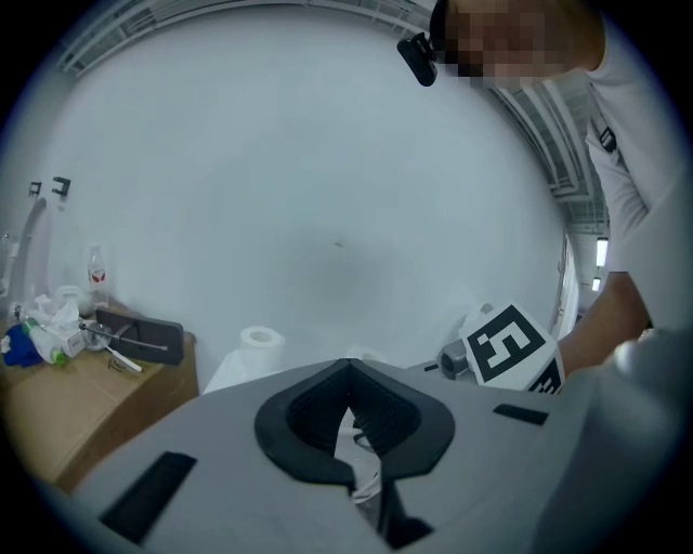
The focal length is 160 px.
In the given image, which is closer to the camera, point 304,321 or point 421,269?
point 304,321

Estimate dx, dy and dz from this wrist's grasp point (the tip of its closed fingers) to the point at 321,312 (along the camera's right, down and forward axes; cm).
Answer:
(-8.5, 4.9, 36.2)

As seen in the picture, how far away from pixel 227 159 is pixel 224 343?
554mm

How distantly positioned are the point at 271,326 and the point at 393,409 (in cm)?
46.1

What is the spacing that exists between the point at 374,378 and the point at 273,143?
588 millimetres

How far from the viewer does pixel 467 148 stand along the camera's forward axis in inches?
21.27

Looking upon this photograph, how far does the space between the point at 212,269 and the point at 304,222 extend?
0.974 feet

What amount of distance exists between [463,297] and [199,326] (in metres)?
0.968

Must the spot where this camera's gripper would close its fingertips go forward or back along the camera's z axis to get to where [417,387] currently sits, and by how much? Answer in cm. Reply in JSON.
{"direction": "back", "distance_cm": 4.6}

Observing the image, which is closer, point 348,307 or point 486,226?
point 348,307

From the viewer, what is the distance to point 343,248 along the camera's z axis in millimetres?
464

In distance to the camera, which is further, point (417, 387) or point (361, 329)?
point (361, 329)

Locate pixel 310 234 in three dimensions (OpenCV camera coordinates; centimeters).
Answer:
(-10.3, -12.0, 43.9)

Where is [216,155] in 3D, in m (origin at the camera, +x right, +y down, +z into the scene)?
(-0.392, -0.367, 0.341)

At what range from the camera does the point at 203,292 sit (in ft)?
1.264

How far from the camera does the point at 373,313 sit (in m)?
0.510

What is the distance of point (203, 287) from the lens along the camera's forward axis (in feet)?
1.260

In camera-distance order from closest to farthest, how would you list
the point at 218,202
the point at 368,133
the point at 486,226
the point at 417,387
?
the point at 417,387 < the point at 218,202 < the point at 368,133 < the point at 486,226

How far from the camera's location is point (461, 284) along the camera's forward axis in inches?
23.25

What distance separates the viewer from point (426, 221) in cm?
51.8

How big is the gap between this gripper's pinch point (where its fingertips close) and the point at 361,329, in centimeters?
41.5

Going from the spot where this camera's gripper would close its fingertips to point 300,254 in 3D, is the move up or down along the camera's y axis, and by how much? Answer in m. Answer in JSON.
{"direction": "up", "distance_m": 0.116}

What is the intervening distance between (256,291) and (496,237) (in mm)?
1037

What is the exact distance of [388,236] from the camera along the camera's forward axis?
1.612ft

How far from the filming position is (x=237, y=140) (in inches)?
13.75

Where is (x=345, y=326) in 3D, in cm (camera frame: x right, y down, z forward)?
(-0.4, 15.1, 49.5)

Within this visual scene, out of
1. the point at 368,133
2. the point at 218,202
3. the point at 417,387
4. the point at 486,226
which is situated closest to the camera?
the point at 417,387
